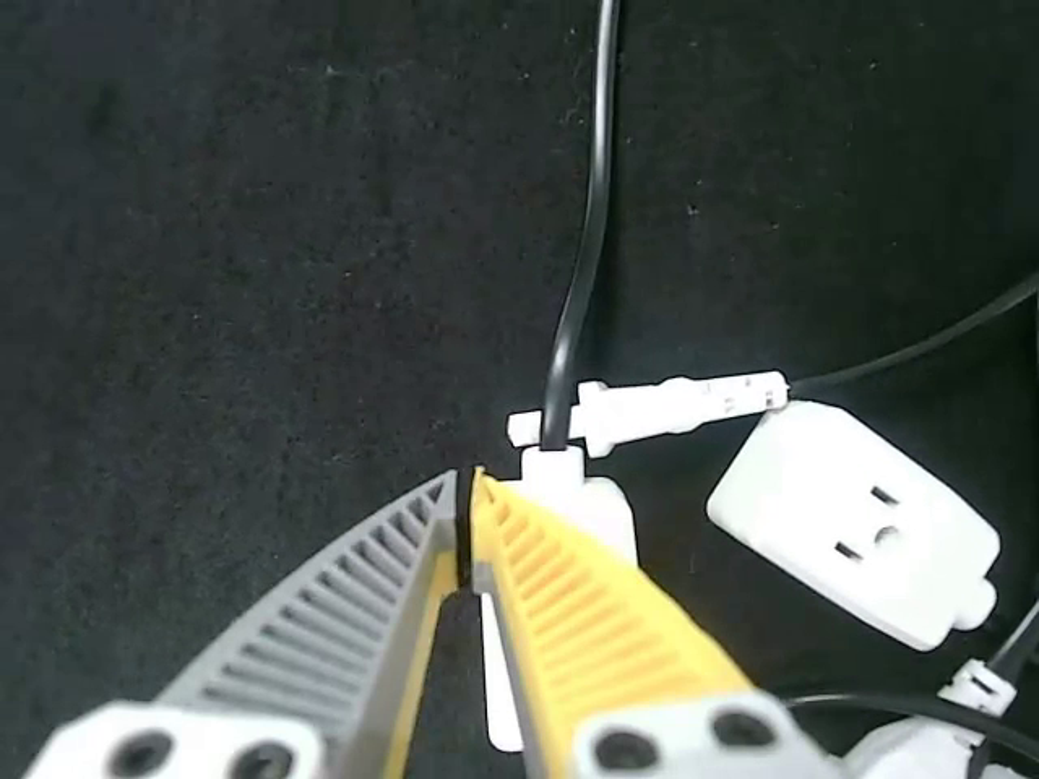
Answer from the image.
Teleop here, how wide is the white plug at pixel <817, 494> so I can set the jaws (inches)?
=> roughly 1.1 inches
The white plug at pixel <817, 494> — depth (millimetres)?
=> roughly 131 millimetres
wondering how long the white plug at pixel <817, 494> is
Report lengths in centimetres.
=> roughly 5.7 centimetres
